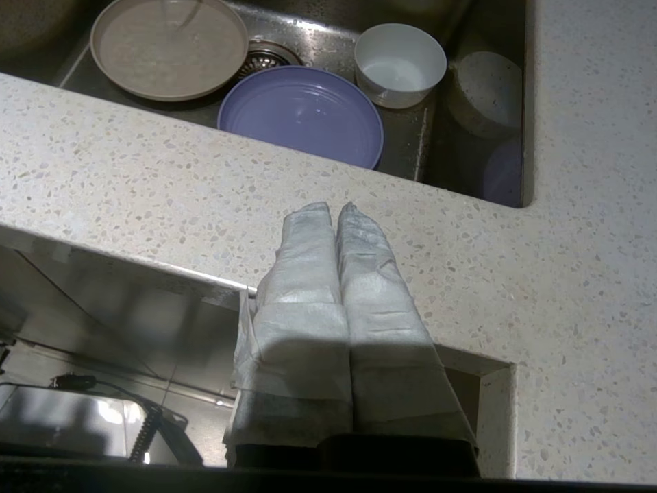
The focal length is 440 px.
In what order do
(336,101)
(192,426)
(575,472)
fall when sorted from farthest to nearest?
(192,426)
(336,101)
(575,472)

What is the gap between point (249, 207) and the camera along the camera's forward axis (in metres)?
0.250

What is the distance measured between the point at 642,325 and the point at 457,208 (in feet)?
0.393

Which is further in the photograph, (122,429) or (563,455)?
(122,429)

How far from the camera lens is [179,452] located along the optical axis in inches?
28.56

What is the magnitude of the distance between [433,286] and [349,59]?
1.479ft

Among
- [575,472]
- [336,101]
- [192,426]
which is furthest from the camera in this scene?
[192,426]

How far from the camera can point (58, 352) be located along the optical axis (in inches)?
37.95

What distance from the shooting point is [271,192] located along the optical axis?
256 millimetres

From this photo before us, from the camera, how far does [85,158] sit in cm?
24.7

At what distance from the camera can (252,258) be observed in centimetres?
23.7

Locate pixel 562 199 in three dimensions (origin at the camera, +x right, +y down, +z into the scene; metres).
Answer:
(0.148, -0.030, 0.292)

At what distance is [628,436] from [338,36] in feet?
1.846

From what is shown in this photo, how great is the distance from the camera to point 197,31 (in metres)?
0.572

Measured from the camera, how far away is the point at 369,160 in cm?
51.8

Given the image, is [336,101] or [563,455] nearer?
[563,455]

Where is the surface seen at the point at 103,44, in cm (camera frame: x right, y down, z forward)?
(-28.6, -25.7, 53.5)

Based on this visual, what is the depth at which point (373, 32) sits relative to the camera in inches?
22.74

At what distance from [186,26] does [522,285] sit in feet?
1.763

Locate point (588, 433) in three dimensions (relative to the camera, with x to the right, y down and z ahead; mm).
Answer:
(129, 93, 230)

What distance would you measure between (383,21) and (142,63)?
0.322 meters

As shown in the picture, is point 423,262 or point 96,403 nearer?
point 423,262

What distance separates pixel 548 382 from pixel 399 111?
424 millimetres
